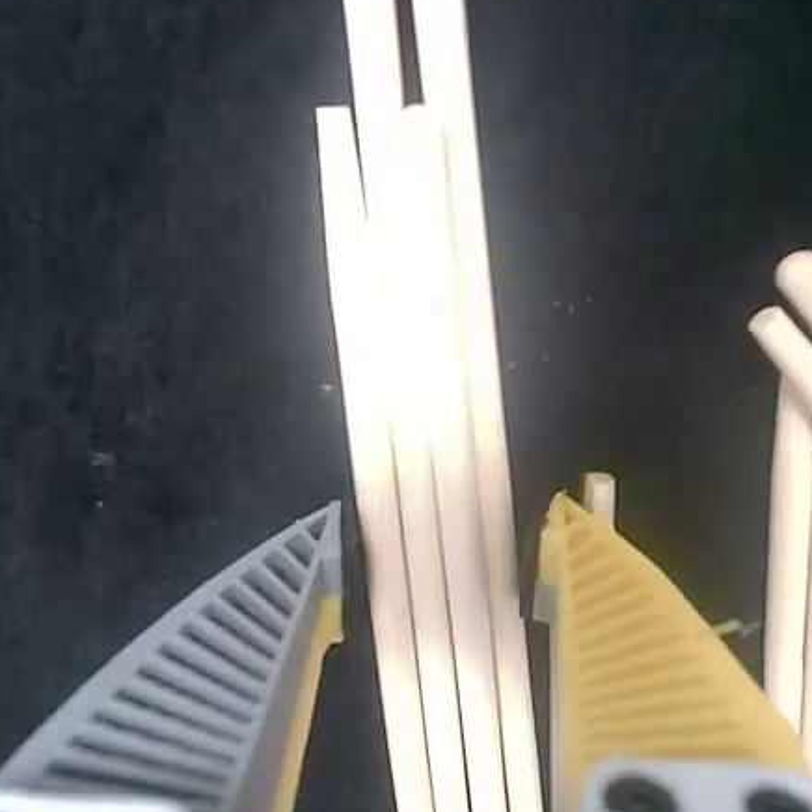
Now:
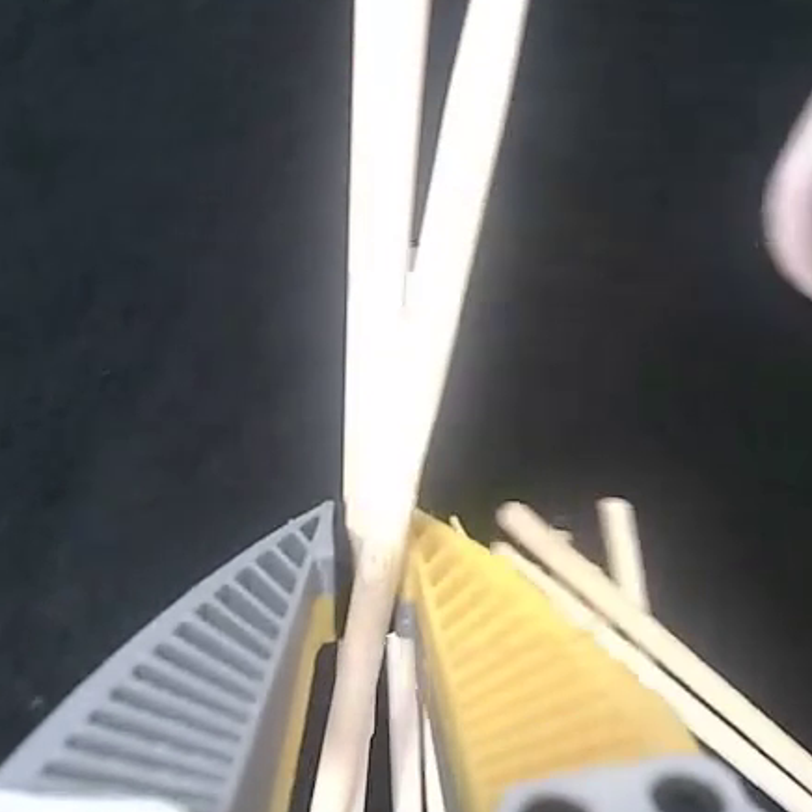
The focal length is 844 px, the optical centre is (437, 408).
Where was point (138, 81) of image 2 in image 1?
out of view
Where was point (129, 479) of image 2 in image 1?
[223, 163]
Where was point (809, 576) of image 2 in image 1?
out of view
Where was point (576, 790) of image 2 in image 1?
on the gripper
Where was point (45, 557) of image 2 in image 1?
[106, 268]
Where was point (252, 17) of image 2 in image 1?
out of view
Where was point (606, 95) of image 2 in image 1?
out of view
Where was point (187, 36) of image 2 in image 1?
out of view
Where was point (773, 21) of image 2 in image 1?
out of view
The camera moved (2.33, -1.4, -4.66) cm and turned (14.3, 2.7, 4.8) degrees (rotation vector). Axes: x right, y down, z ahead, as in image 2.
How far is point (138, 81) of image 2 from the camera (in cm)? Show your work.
Match in image 1: out of view, so can't triangulate
Estimated depth ~ 14.9 cm
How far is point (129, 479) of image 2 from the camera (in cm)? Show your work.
Match in image 1: (223, 163)
Lens distortion: small
Corrected for the turn = (223, 163) rotated by (-14.3, -2.7, -4.8) degrees = (178, 398)
Parallax in y = 398 - 479 = -81 px
Pixels from centre = 398 - 408 = -10 px
Depth = (focal length * move down - pixels from centre * move ahead) / parallax = (844 * (-1.4) - (-10) * (-4.66)) / (-81) = (-1181.6 - 46.6) / (-81) = -1228.2 / (-81) = 15.2 cm
